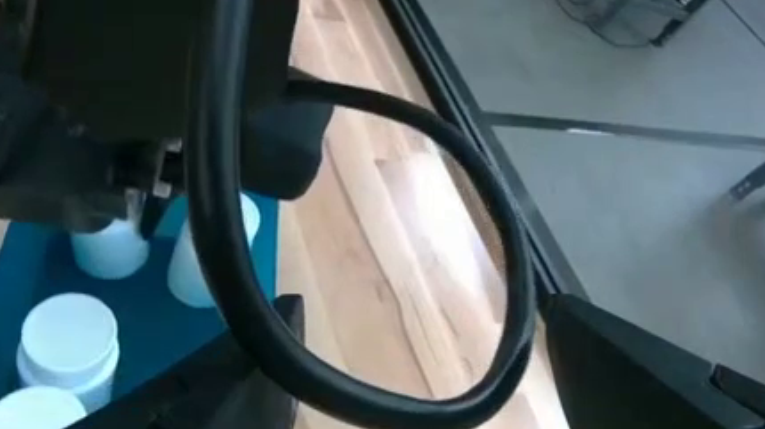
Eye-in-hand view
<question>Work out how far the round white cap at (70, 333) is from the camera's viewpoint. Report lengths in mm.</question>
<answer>239</answer>
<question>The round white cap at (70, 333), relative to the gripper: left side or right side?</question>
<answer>left</answer>
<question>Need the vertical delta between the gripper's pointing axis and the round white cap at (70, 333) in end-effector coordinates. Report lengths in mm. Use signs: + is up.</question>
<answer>-70</answer>
